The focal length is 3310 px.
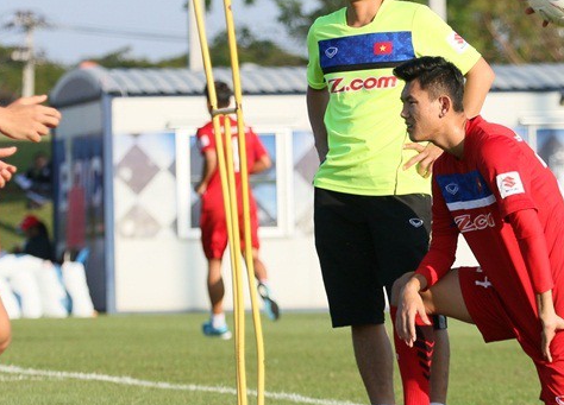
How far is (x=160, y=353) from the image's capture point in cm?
2772

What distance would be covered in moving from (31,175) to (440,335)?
143 ft

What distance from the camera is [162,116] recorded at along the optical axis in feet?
153

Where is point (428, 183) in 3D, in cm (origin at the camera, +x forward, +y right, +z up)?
(1560, 69, 9)

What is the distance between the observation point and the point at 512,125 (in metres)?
47.0

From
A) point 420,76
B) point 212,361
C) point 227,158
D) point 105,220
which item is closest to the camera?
point 227,158

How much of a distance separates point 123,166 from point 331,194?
31175mm

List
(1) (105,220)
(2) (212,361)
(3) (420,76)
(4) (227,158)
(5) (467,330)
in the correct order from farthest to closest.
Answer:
(1) (105,220)
(5) (467,330)
(2) (212,361)
(3) (420,76)
(4) (227,158)

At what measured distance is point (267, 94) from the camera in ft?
153

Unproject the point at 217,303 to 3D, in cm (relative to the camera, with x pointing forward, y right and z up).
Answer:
(3177, -62, -97)

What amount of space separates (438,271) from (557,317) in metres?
0.78

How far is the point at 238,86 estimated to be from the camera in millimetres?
10015

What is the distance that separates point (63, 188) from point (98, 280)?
15.1ft

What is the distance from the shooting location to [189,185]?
1828 inches

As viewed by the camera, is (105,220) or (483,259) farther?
(105,220)

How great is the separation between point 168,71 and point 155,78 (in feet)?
1.40

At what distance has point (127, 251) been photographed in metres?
46.3

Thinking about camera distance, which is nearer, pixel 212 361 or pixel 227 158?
pixel 227 158

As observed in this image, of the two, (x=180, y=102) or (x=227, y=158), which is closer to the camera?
(x=227, y=158)

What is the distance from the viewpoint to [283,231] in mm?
46362

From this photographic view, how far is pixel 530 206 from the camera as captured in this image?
1367 cm

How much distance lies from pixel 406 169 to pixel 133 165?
3176 centimetres

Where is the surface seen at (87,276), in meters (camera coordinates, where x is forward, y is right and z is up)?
(48.67, -2.86, -1.08)
